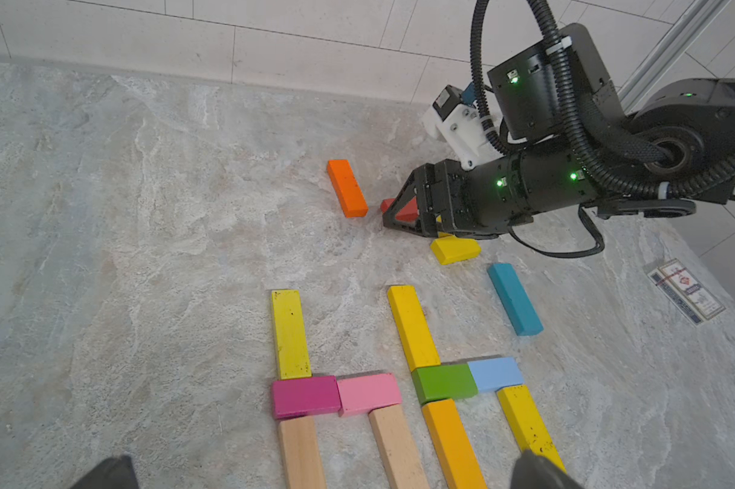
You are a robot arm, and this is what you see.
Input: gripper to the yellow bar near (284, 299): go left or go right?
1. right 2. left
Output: 2. left
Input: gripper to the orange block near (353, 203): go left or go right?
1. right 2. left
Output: 1. right
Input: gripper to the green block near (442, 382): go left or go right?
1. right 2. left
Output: 1. right
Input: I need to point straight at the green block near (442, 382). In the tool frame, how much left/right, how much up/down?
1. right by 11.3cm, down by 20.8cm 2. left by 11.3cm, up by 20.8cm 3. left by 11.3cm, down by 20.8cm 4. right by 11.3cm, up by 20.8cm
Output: 1. right by 11.3cm, down by 20.8cm
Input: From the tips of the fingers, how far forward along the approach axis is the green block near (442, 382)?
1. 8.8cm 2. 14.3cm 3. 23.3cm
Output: 3. 23.3cm
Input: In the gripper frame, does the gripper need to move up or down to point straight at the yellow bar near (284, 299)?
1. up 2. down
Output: 2. down
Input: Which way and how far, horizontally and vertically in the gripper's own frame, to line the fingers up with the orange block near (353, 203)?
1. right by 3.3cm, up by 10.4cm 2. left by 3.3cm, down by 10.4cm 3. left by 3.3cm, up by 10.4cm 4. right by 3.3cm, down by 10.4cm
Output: 4. right by 3.3cm, down by 10.4cm
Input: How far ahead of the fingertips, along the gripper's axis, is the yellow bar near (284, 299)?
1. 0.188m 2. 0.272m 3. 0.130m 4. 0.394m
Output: 2. 0.272m
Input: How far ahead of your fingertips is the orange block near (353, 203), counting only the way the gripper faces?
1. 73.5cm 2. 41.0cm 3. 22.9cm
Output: 2. 41.0cm
